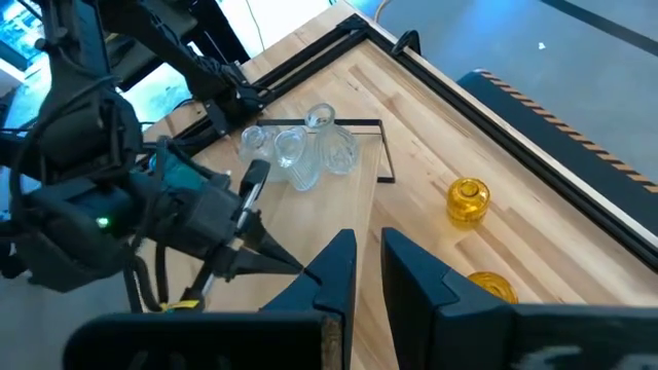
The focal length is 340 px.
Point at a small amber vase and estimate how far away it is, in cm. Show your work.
Pixel: (469, 194)
Opposite edges: (447, 203), (488, 203)
Apparent span = 488 - 447 = 41 px
Real span ≈ 5.7 cm
Distance from the camera = focal length · real span / apparent span = 340 · 5.7 / 41 = 47.3 cm
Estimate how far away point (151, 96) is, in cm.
230.8
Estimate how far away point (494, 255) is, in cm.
51.7
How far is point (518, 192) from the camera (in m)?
0.55
